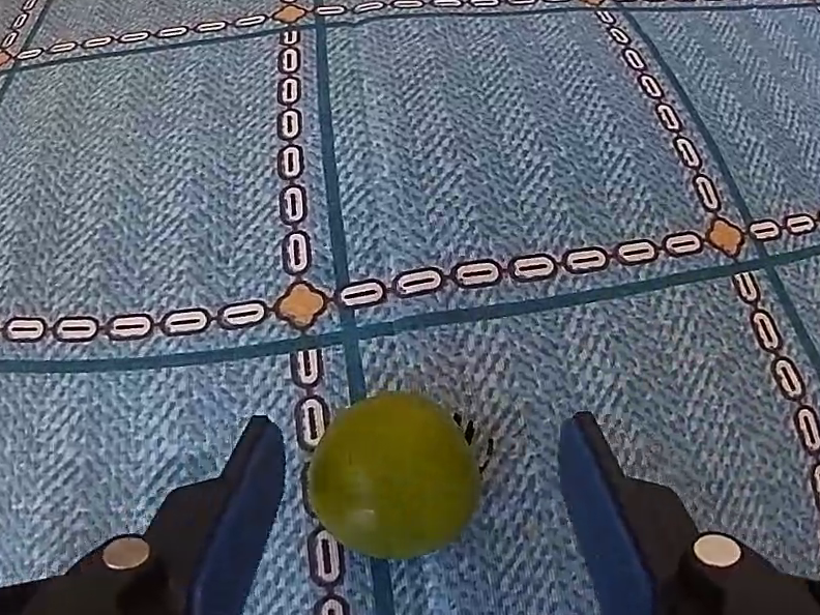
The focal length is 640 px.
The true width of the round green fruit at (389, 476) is 0.033 m.
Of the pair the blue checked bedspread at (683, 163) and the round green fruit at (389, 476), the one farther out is the blue checked bedspread.
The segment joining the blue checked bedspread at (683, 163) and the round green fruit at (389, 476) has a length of 0.142 m.
